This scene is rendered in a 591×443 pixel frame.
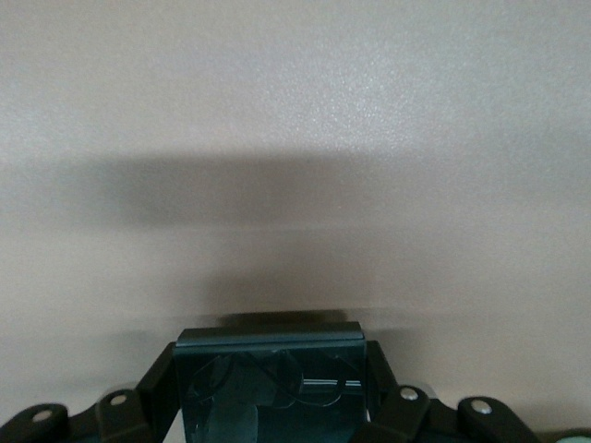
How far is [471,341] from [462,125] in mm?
92

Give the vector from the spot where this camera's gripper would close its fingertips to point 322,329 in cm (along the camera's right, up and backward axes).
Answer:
(2.0, 2.0, 2.9)

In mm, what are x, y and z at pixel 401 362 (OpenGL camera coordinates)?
(46, -62, -158)

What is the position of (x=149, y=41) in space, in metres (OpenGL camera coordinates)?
(-0.056, 0.068, -0.133)

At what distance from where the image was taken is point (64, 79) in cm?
13.6

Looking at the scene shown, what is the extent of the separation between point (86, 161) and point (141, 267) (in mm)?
48

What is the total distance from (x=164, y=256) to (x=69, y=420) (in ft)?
0.211

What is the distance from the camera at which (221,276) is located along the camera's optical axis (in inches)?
5.96

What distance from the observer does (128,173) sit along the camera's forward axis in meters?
0.143

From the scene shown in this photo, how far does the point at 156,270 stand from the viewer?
0.151m

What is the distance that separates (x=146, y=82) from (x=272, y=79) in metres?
0.049

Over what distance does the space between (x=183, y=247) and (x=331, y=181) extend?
2.65 inches

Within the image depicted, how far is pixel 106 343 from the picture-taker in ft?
0.520

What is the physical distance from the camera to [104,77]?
136 millimetres

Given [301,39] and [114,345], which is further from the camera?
[114,345]

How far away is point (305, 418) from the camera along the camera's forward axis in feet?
0.429

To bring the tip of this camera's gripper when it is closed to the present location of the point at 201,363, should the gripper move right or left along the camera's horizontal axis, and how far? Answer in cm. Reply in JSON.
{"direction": "left", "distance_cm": 2.3}

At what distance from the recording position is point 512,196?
0.464 ft

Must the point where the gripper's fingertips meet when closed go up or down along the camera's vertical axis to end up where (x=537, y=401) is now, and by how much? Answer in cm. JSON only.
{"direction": "down", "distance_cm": 2.1}

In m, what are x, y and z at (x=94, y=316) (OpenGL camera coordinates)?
(-0.089, -0.041, -0.156)

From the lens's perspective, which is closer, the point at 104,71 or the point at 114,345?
the point at 104,71

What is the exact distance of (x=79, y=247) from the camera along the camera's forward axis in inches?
5.91

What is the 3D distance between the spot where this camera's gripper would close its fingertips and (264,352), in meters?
0.039

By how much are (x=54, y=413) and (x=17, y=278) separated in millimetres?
79
